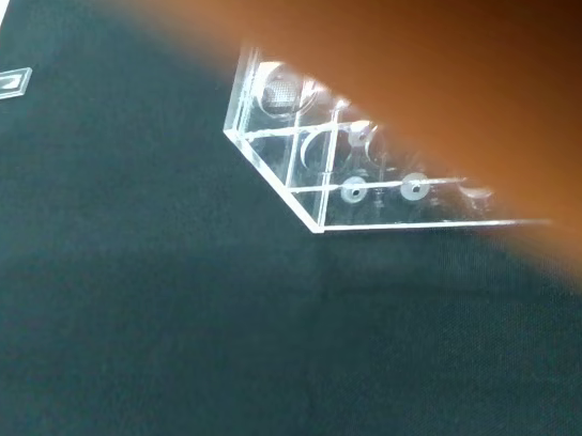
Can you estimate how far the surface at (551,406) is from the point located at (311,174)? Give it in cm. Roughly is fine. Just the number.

12

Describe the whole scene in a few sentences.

A dark, greenish-black surface that looks like fabric fills most of the view. Near the upper middle is a transparent, box-like object with bright edges and several round parts, and a blurred orange-brown shape covers the upper right. A small part of another clear piece shows at the left edge.

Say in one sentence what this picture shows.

A clear plastic piece with angled edges and round features sits on a dark cloth-like surface, partly hidden by a blurry orange shape.

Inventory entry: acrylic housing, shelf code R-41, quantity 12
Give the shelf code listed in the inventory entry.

The shelf code is R-41.

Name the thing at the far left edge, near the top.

a small clear plastic-looking piece

